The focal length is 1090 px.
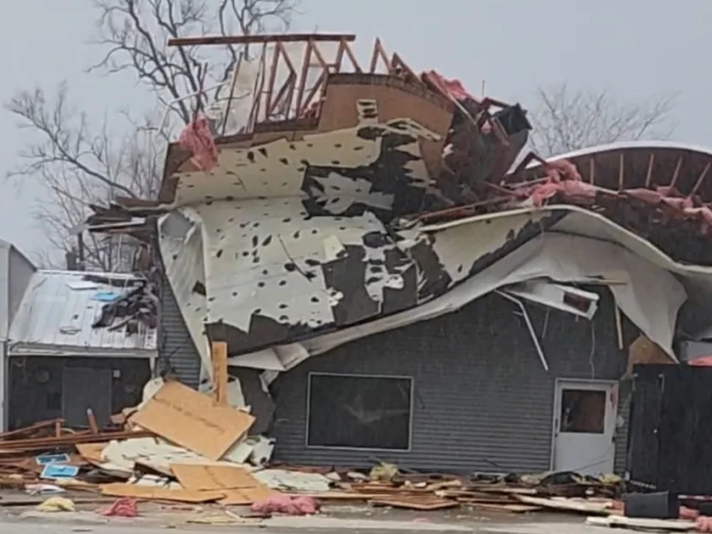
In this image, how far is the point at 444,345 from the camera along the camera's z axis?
59.1 feet

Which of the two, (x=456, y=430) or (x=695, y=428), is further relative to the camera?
(x=456, y=430)

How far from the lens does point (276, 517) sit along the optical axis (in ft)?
44.6

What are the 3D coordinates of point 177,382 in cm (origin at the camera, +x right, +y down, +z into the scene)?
(-294, 191, 1802)

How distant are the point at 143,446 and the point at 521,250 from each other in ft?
21.6

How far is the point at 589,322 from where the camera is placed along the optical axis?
18.0 meters

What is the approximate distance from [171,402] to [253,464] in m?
1.74

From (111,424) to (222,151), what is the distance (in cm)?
516

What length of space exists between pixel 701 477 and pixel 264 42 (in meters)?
9.44

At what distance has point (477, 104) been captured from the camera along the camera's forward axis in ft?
53.7

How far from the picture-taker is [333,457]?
710 inches

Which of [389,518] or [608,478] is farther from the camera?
[608,478]

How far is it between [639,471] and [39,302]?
11.5m

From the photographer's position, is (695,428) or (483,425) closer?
(695,428)

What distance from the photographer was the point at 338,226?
17776 mm

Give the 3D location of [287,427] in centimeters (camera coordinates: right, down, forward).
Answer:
(-113, 265, 1797)

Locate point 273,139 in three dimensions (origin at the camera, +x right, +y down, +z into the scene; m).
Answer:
(-1.28, -1.99, 16.92)

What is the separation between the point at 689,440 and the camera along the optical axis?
15020 mm

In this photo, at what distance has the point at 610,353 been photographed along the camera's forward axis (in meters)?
18.1

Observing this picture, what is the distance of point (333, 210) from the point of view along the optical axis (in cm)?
1805

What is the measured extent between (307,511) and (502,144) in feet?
20.8
